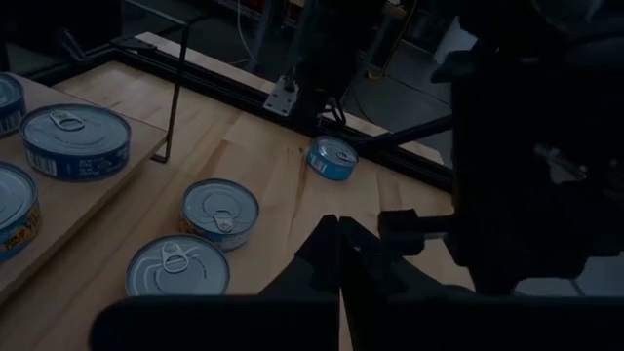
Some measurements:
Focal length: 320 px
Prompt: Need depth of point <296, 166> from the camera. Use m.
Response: 0.523 metres

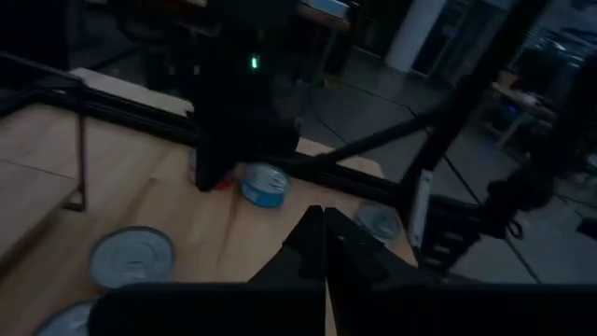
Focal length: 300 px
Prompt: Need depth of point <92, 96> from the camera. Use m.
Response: 0.579 metres

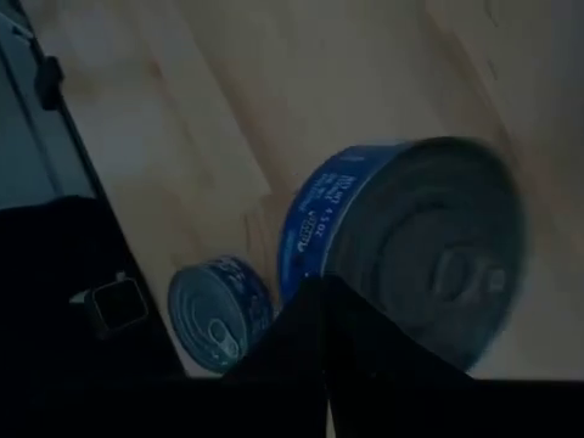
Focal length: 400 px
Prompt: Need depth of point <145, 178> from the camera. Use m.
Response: 0.359 metres

